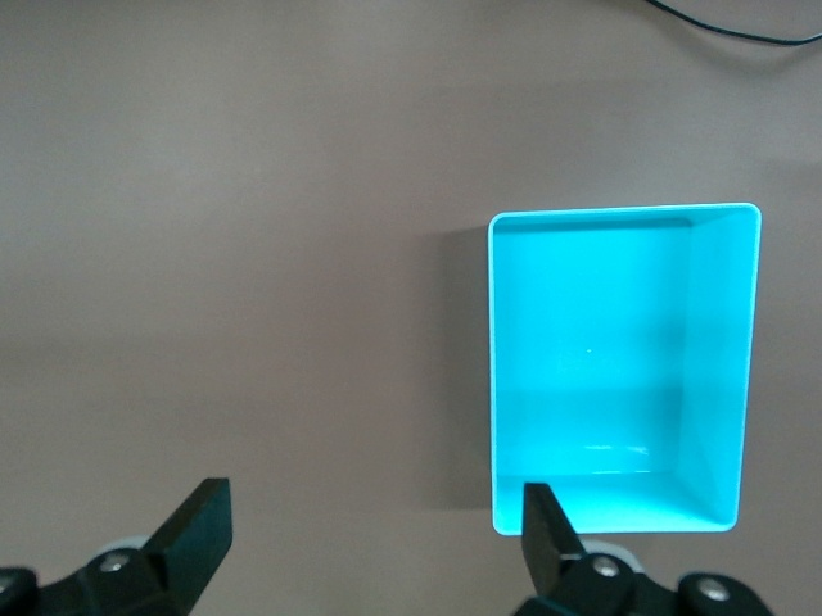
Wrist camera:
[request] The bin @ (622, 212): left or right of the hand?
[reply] Right.
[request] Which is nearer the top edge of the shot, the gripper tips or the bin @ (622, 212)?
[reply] The bin @ (622, 212).
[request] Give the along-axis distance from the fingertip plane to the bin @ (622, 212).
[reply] 0.285 meters.
